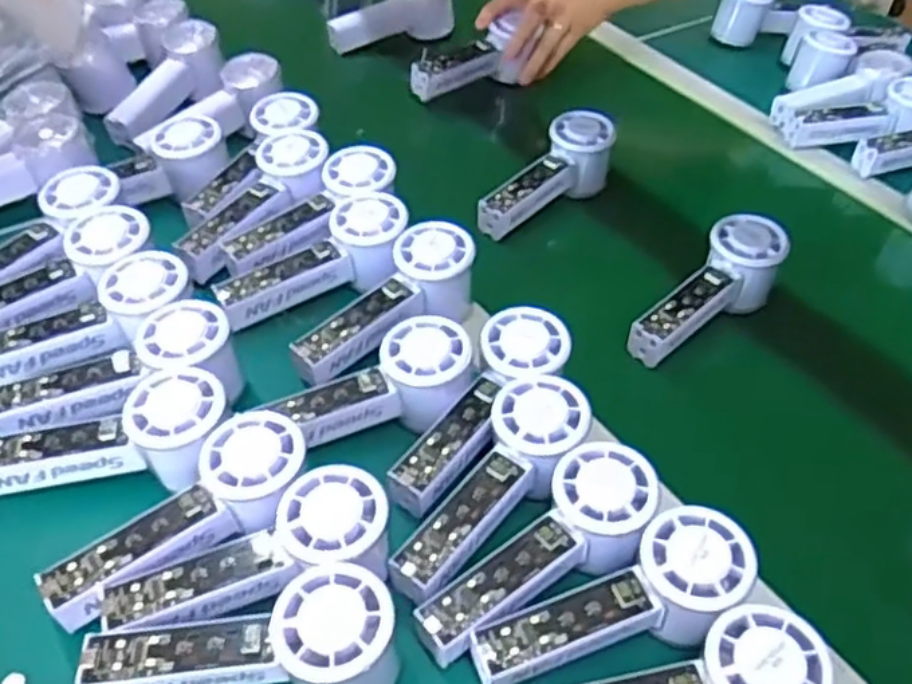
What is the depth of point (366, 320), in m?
0.561
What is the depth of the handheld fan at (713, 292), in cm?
62.0
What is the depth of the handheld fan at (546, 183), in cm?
71.9
